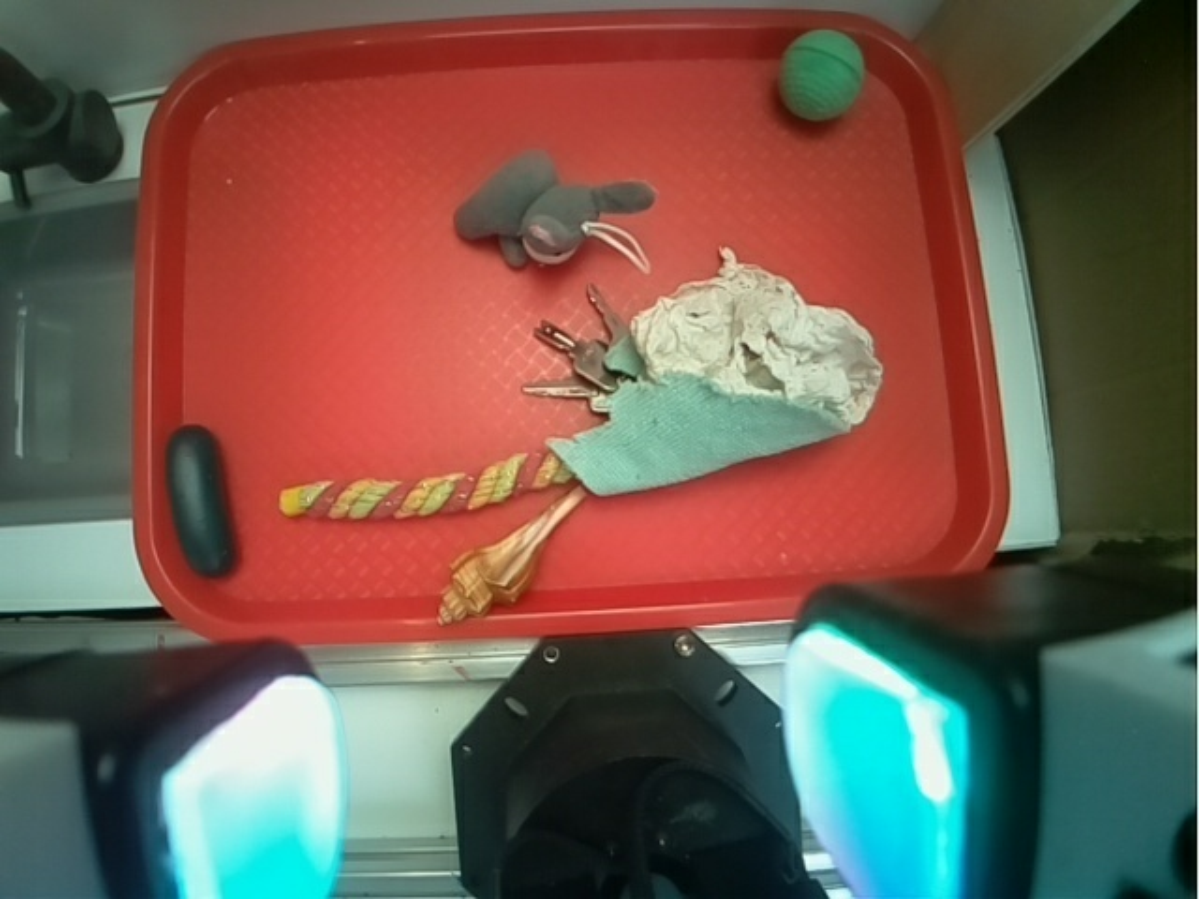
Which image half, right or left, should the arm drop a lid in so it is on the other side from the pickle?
Right
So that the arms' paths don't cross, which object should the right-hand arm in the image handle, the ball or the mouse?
The ball
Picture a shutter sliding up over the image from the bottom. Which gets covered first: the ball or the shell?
The shell
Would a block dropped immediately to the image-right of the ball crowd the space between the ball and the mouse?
No
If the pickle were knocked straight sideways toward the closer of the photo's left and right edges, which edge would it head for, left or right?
Left
